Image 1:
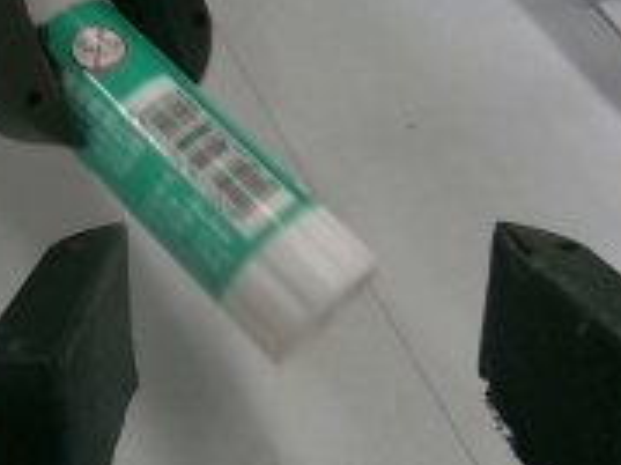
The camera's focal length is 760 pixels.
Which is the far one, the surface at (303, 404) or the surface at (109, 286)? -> the surface at (303, 404)
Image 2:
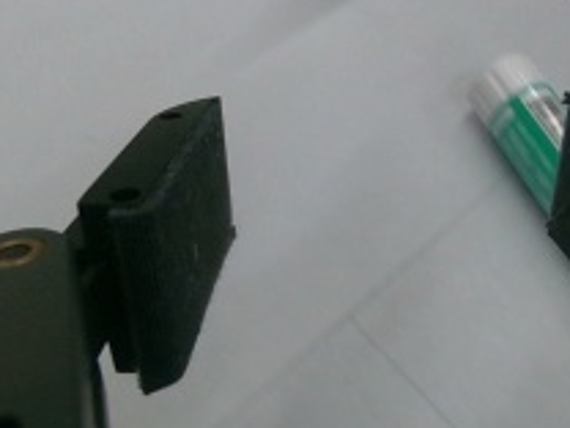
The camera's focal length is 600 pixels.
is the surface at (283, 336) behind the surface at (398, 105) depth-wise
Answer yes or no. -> no
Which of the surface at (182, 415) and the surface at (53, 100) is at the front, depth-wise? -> the surface at (182, 415)
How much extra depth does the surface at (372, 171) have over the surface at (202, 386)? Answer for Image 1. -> about 0.041 m
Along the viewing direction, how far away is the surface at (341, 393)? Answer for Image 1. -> about 0.176 m
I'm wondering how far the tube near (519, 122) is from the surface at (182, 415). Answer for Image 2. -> about 0.133 m
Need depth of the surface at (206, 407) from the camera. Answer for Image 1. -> about 0.169 m
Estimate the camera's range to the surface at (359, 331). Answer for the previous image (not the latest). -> about 0.186 m
